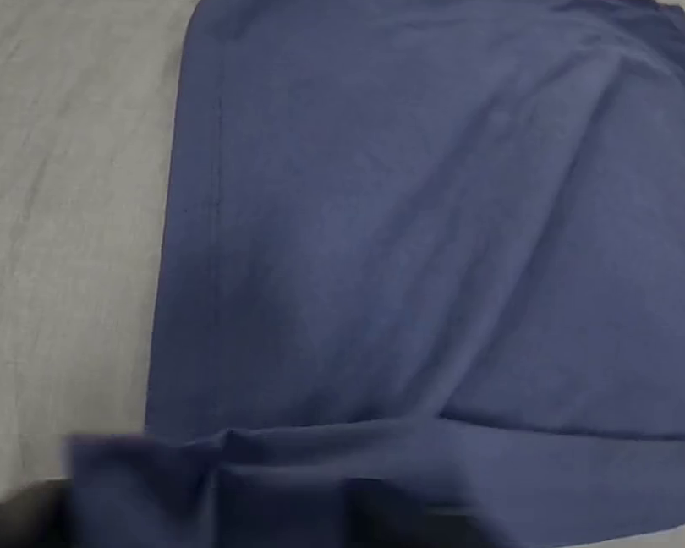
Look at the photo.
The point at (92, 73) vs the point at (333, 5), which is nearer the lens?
The point at (92, 73).

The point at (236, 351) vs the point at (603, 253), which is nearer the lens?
The point at (236, 351).

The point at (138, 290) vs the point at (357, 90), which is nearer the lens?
The point at (138, 290).

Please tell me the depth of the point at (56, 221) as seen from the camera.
About 0.150m.

